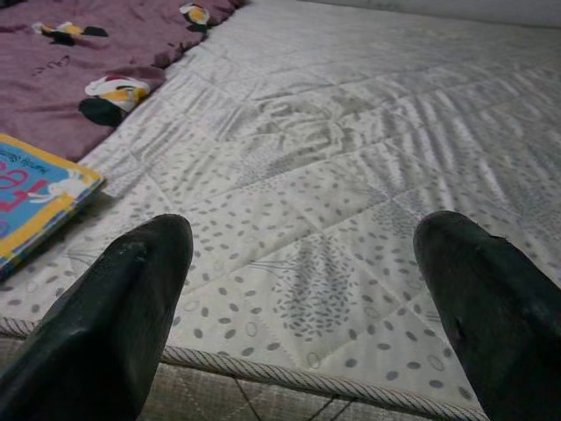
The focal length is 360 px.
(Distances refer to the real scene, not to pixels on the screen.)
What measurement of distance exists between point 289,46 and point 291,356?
2.458ft

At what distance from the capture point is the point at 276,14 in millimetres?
1065

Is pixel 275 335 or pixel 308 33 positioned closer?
pixel 275 335

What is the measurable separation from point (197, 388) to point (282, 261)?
11.9 centimetres

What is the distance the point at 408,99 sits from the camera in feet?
2.049

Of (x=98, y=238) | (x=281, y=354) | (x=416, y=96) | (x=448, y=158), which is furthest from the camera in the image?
(x=416, y=96)

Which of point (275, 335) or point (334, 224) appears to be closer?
point (275, 335)

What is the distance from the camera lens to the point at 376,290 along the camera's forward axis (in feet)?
0.957

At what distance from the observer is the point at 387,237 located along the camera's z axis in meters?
0.341

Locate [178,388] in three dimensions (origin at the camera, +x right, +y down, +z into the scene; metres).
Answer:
(-0.069, 0.117, 0.235)

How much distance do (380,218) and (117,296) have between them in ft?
1.076

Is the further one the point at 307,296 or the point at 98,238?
the point at 98,238

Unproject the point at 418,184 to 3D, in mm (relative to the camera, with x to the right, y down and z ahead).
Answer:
(159, -31, 417)

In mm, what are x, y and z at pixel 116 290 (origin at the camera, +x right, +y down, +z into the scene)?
(-29, 14, 61)

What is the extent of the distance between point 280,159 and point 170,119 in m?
0.184

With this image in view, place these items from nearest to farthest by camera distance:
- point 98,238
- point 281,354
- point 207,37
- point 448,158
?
point 281,354 < point 98,238 < point 448,158 < point 207,37

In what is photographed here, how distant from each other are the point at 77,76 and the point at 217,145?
0.274 meters

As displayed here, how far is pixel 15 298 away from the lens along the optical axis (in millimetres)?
269

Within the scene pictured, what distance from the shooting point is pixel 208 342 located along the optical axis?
250 mm

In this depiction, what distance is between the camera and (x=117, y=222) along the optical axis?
1.111 feet

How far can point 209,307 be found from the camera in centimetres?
27.2

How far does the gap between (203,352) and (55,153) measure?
0.300m

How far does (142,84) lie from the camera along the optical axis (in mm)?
556
